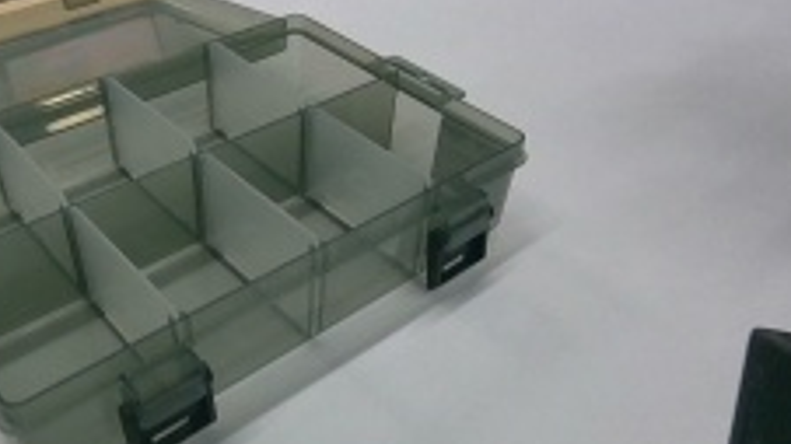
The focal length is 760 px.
Question: To slide the latch near (166,414) horizontally in the image until it touches the white divider near (365,180), which way does the latch near (166,414) move, left or right?
Answer: right

Question: If a person has spotted the white divider near (365,180), is looking rightward in the picture the right advice for finding the latch near (166,414)?
Answer: no

